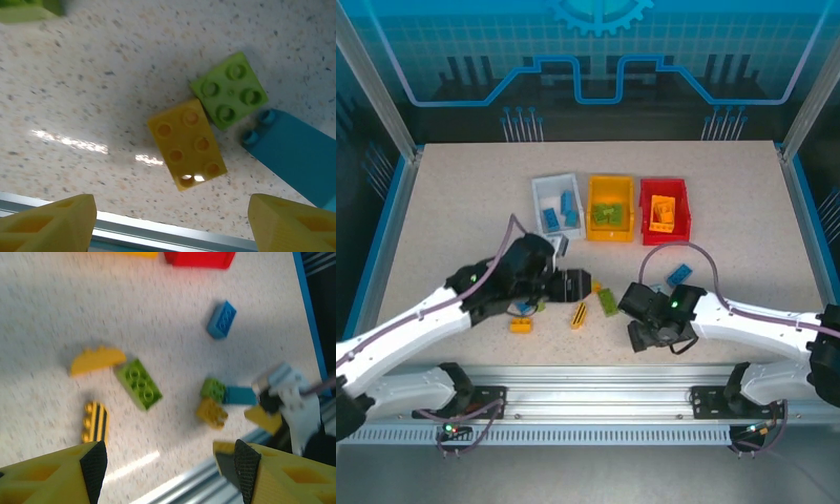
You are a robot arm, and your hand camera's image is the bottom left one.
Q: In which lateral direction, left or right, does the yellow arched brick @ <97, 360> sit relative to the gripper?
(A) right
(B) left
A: B
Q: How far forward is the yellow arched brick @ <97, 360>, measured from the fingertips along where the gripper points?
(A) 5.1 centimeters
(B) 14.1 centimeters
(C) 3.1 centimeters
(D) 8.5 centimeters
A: B
